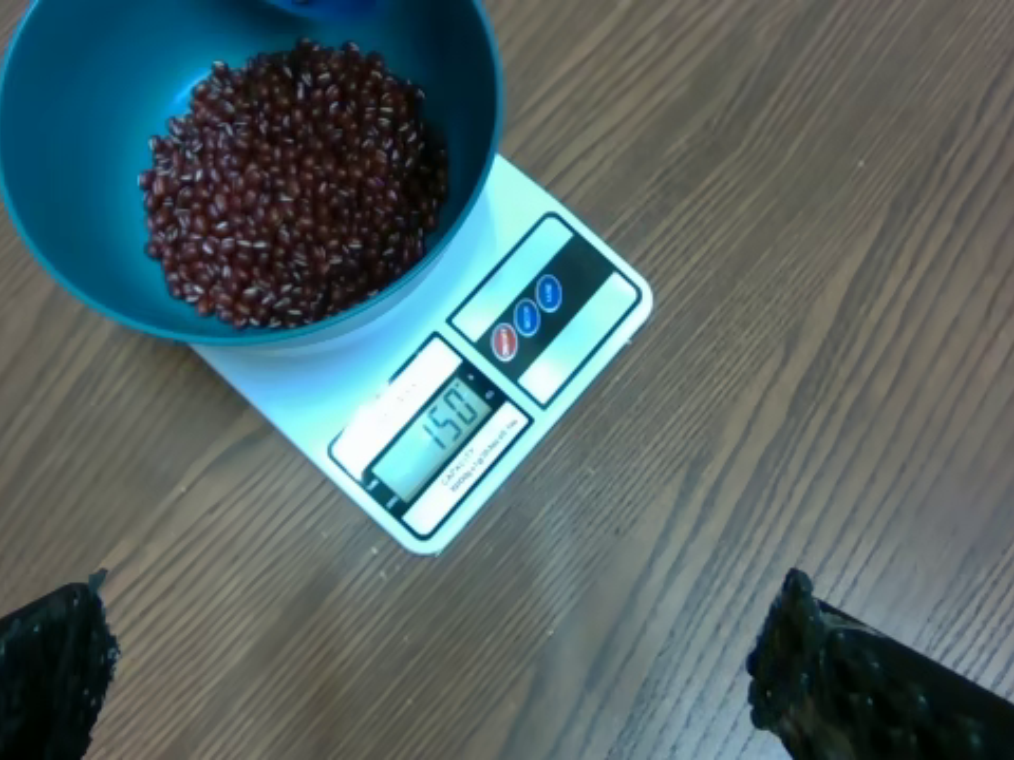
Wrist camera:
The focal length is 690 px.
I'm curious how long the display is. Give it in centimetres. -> 5.2 cm
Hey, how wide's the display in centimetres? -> 2.2 cm
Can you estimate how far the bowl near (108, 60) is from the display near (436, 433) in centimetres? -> 19.1 cm
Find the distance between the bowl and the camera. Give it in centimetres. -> 25.9 cm
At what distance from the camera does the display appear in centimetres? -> 28.2 cm
